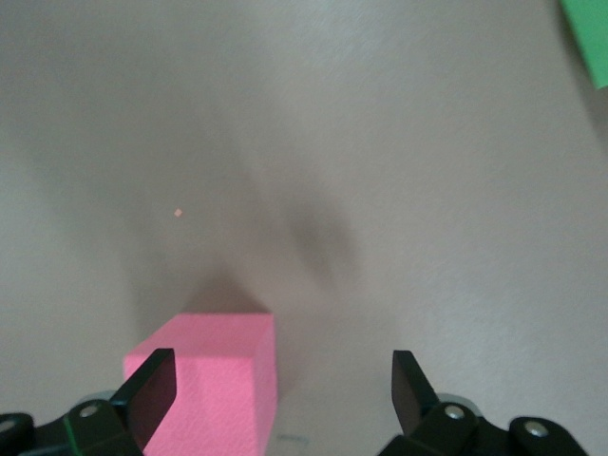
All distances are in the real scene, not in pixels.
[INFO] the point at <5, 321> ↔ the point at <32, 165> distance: 10.2 centimetres
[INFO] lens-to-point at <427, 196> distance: 20.7 centimetres
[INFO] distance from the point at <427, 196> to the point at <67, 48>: 22.5 centimetres
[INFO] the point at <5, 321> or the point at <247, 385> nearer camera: the point at <247, 385>
